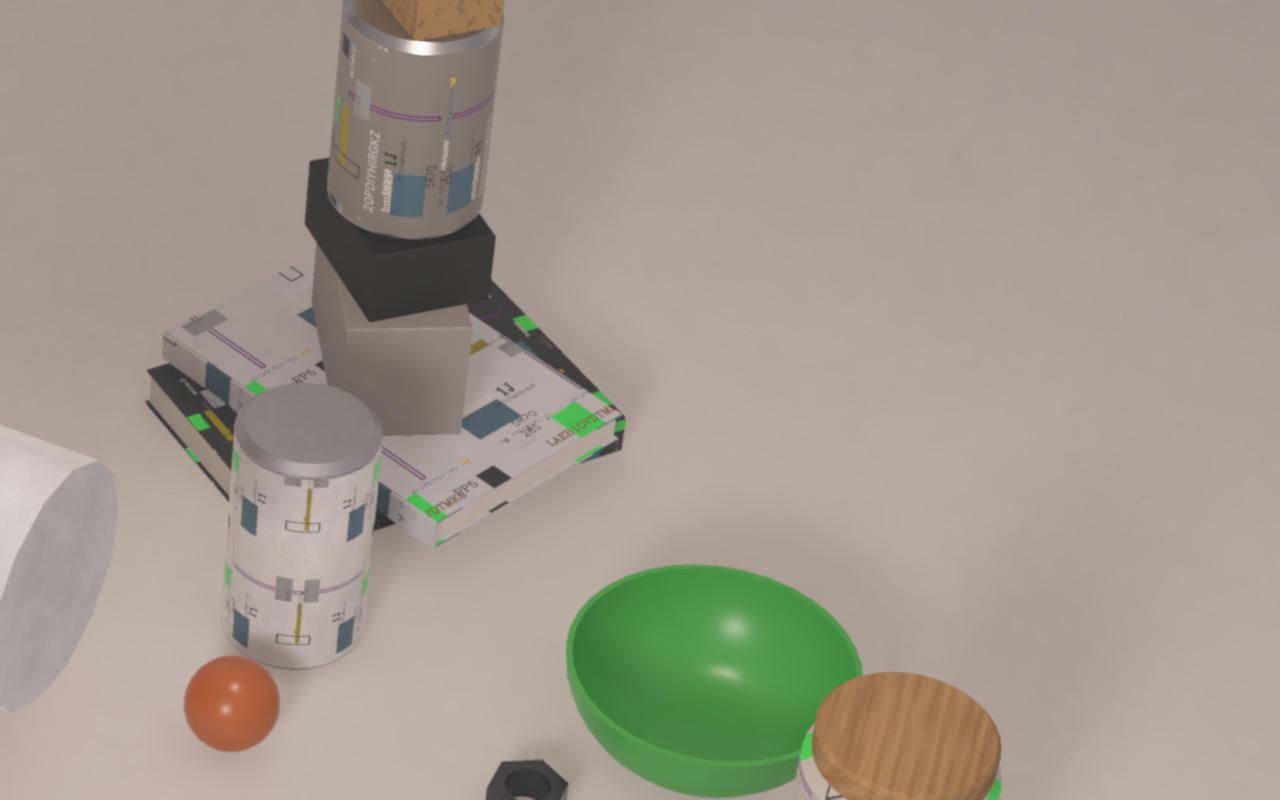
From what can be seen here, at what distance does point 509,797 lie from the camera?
1.722 metres

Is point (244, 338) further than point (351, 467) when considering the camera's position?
Yes

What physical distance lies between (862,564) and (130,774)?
38.5cm

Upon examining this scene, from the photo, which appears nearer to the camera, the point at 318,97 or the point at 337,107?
the point at 337,107

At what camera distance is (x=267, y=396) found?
1.756 m

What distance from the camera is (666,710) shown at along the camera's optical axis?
1.798 metres

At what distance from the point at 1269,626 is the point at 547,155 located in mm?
496

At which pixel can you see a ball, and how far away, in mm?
(231,703), 1721 mm

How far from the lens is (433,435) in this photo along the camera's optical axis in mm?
1884

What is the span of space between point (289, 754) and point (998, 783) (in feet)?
1.093

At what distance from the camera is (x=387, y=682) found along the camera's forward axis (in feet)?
5.896

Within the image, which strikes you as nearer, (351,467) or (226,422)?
(351,467)

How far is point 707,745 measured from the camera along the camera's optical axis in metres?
1.783

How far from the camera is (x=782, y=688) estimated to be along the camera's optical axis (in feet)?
5.930

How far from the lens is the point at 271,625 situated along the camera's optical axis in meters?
1.776

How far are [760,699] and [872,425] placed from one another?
23.0 cm

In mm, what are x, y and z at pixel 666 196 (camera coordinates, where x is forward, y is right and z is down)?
(2131, 14, -111)

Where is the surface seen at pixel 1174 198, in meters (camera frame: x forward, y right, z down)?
(2.188, 0.298, -0.112)
